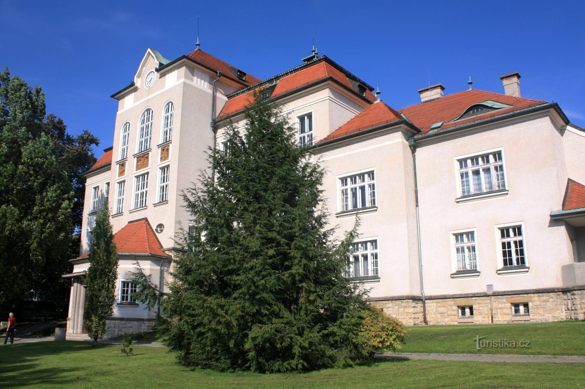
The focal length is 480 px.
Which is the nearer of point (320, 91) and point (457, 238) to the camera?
point (457, 238)

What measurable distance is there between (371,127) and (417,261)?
20.4 feet

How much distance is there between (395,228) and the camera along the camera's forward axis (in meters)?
20.0

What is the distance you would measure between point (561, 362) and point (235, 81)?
25.6 metres

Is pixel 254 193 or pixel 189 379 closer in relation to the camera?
pixel 189 379

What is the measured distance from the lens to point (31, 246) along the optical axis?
1009 inches

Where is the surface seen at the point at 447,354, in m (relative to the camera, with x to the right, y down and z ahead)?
(3.84, 3.99, 11.95)

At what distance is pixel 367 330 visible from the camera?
1146 cm

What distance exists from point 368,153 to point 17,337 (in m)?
21.3

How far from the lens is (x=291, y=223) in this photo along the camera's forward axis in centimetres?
1203

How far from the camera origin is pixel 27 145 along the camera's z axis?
28.7m

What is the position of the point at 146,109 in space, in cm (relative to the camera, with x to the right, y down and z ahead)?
(-934, -545, 3091)

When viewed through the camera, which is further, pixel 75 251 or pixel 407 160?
pixel 75 251

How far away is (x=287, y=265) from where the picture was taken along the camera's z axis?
11922 mm

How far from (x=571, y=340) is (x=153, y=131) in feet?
81.8

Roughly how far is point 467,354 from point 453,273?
24.4 ft

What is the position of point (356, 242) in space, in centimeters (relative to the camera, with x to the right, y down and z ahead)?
(281, 213, 2128)

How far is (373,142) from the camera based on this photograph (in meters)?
21.5

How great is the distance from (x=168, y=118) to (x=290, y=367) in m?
21.4

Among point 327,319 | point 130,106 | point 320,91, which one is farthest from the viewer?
point 130,106

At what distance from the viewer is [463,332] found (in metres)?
14.2

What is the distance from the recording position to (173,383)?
9859mm

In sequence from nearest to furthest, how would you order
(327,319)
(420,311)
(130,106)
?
(327,319)
(420,311)
(130,106)
